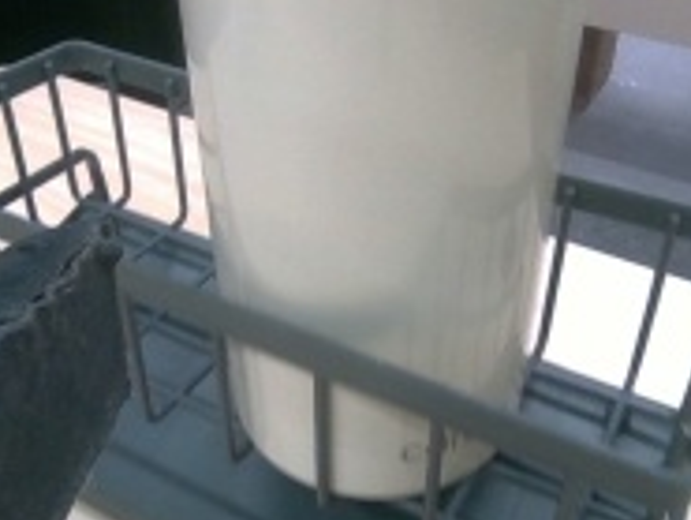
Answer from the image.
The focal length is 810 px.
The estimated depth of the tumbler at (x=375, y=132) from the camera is 13.9 cm.
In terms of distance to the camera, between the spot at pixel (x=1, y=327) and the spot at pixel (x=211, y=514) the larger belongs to the spot at pixel (x=211, y=514).
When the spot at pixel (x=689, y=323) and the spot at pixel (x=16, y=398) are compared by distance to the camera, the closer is the spot at pixel (x=16, y=398).
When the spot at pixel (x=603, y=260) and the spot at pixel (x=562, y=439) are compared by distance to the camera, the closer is the spot at pixel (x=562, y=439).
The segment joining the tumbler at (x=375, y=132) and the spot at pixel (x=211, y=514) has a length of 14.3 cm.
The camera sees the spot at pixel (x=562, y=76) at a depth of 15.1 cm.
